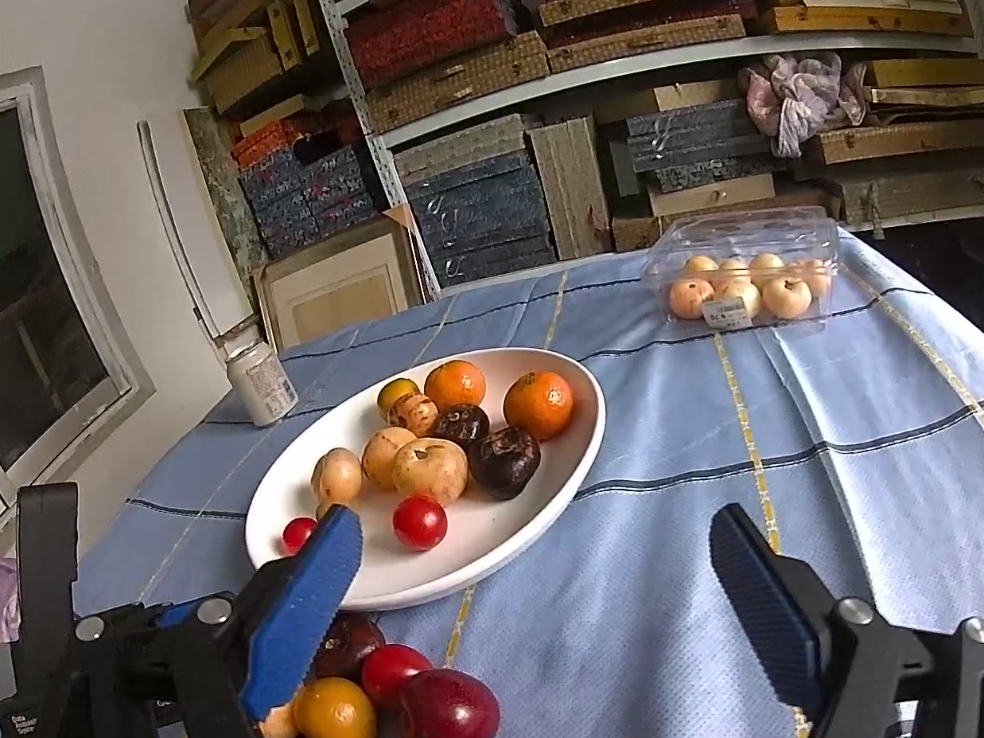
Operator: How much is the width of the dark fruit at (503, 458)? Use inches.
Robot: ~1.7 in.
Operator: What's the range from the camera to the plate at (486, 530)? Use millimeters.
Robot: ~263 mm.
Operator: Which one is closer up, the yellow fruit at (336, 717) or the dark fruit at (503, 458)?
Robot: The yellow fruit.
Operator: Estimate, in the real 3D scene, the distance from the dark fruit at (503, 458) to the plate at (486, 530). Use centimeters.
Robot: ~4.3 cm.
